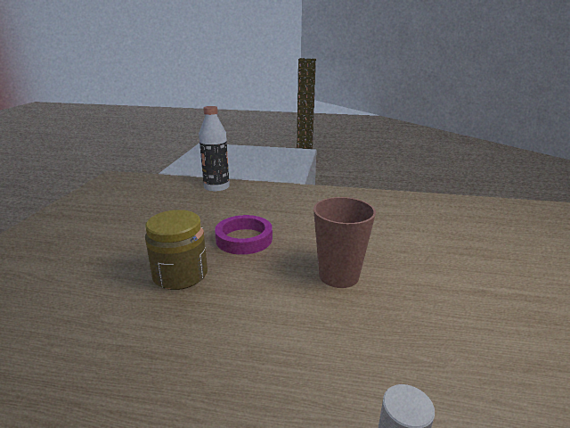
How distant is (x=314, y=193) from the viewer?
0.88 m

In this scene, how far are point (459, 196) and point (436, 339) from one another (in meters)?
0.48

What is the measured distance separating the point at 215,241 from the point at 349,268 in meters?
0.26

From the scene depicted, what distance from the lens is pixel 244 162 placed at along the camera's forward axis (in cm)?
200.2

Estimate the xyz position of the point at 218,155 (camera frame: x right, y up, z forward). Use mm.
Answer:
(-147, 130, 858)

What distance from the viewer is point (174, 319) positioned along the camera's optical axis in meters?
0.51

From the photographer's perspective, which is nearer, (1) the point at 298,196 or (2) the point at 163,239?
(2) the point at 163,239

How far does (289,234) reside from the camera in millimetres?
713

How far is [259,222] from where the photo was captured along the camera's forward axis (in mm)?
709

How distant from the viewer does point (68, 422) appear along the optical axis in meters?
0.38

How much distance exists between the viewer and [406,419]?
0.960ft

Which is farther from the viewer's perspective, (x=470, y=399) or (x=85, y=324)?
(x=85, y=324)

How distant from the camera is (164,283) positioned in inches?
21.77

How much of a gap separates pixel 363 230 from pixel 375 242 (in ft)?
0.58

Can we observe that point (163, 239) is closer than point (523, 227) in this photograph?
Yes

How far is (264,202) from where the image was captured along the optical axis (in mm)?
835

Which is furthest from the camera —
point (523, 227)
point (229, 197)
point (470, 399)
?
point (229, 197)

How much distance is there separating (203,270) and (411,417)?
1.189 feet

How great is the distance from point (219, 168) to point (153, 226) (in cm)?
35.6

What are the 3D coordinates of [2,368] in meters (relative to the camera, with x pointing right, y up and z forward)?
(-0.318, -0.174, 0.435)

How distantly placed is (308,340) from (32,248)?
51.0 centimetres

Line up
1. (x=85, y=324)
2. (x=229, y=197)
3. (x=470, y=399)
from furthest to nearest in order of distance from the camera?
(x=229, y=197) → (x=85, y=324) → (x=470, y=399)

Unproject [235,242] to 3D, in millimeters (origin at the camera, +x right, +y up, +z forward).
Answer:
(-82, -46, 639)
